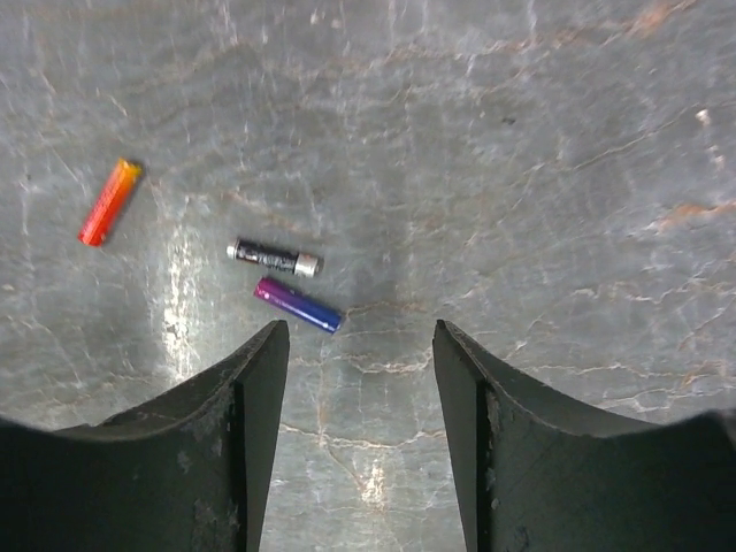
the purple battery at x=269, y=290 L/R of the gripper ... left
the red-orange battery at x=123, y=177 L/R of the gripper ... left
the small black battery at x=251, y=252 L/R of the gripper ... left
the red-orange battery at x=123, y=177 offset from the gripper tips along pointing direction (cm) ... 8.5
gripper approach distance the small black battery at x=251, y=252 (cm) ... 6.4
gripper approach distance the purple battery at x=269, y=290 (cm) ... 5.0
